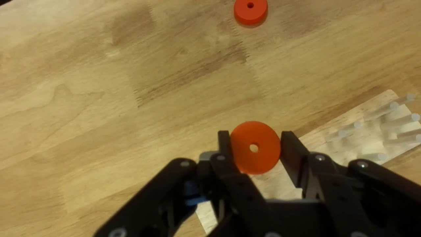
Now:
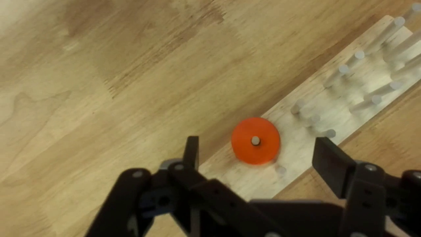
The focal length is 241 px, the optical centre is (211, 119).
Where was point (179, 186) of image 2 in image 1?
on the gripper
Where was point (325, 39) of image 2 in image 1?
[328, 99]
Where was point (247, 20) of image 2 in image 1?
[266, 66]
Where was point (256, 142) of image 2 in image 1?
moved
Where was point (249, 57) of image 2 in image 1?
[261, 98]
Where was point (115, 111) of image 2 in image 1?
[138, 118]
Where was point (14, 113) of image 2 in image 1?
[53, 100]
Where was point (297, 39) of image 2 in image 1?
[305, 92]
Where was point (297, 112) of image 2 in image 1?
hidden
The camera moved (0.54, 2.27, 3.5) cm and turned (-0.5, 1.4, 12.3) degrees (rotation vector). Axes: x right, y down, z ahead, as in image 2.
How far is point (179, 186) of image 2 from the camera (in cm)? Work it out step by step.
Match in image 1: it moves with the camera, so can't triangulate
Depth by eye ~ 10.6 cm
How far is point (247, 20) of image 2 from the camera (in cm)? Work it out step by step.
Match in image 1: (266, 66)
Lens distortion: small
Without the rotation = (266, 66) rotated by (0.5, -1.4, -12.3) degrees = (247, 54)
Parallax in y = 54 - 20 = 34 px
Pixels from centre = 54 - 119 = -65 px
Depth = (focal length * move down - pixels from centre * move ahead) / parallax = (241 * 2.27 - (-65) * 3.5) / 34 = (547.07 - (-227.5)) / 34 = 774.57 / 34 = 22.8 cm
